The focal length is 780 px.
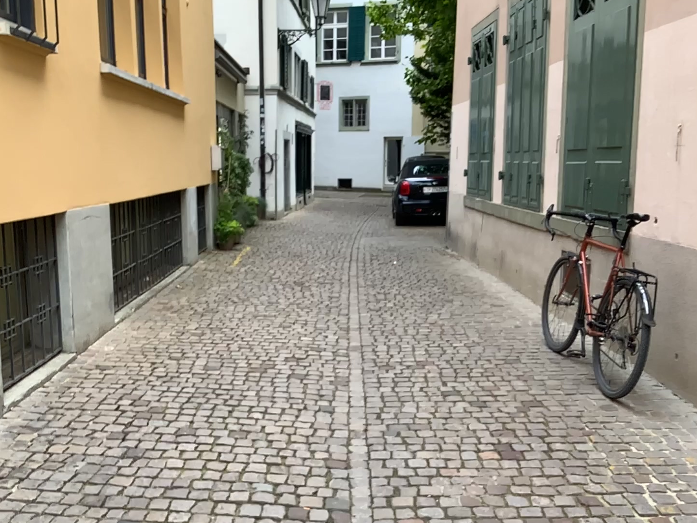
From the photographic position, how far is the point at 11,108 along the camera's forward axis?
4.31 m

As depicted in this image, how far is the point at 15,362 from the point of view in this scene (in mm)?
4422

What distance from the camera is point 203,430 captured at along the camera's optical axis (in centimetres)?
404

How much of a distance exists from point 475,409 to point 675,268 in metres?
1.44

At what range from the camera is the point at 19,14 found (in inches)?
170

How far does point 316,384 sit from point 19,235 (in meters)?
2.04

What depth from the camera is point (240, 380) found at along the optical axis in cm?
494

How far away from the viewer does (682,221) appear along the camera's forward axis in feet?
15.0

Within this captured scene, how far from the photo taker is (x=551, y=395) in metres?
4.72

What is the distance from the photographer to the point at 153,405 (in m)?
4.39

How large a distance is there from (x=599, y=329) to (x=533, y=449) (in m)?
1.18

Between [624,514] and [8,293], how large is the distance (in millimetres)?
3369

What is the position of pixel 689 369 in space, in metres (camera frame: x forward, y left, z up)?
(4.50, -1.92, -0.61)

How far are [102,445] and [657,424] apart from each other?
2.87m

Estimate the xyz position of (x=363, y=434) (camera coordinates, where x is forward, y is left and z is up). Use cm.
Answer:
(408, -8, -91)

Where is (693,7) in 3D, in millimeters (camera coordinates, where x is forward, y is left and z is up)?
(4447, -1886, 1392)

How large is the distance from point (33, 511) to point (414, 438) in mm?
1894

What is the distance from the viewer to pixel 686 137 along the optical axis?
453 centimetres
